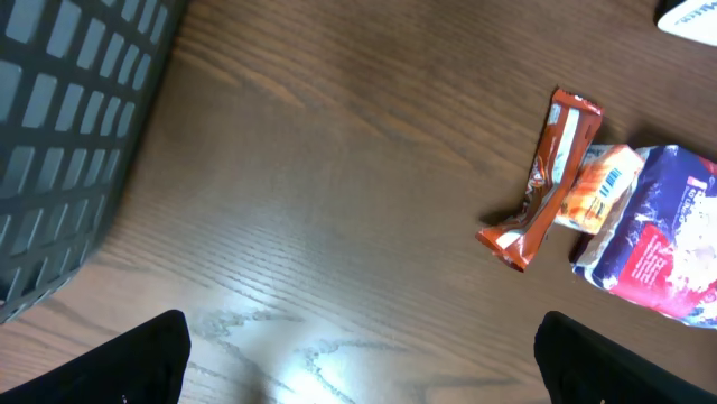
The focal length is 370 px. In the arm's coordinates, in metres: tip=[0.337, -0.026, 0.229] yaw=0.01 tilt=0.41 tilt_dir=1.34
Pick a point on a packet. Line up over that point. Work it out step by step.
Packet: at (511, 239)
Spot straight below the gripper: (333, 223)
Error right in the image ~ 0.154 m
Error up in the image ~ -0.010 m
Image right, in the arm's axes = (cos(yaw), sin(yaw)) = (cos(0.01), sin(0.01)) = (1.000, 0.010)
Image up, in the arm's axes = (-sin(yaw), cos(yaw)) = (-0.010, 1.000)
Move = error right * image right + error up * image up = 0.154 * (1.000, 0.010) + (-0.010) * (-0.010, 1.000) = (0.154, -0.008) m
Target = tip + move = (0.337, -0.026) + (0.154, -0.008) = (0.491, -0.034) m
Distance to move = sqrt(0.154**2 + (-0.008)**2) = 0.154 m
Lined up before moving (within 0.02 m)? 0.154 >= 0.02, so no
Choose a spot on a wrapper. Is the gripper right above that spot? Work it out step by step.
Wrapper: at (648, 258)
Spot straight below the gripper: (333, 223)
Error right in the image ~ 0.258 m
Error up in the image ~ -0.022 m
Image right, in the arm's axes = (cos(yaw), sin(yaw)) = (cos(0.01), sin(0.01)) = (1.000, 0.010)
Image up, in the arm's axes = (-sin(yaw), cos(yaw)) = (-0.010, 1.000)
Move = error right * image right + error up * image up = 0.258 * (1.000, 0.010) + (-0.022) * (-0.010, 1.000) = (0.258, -0.019) m
Target = tip + move = (0.337, -0.026) + (0.258, -0.019) = (0.595, -0.045) m
Distance to move = sqrt(0.258**2 + (-0.019)**2) = 0.259 m
Lined up (within 0.02 m)? 0.259 >= 0.02, so no
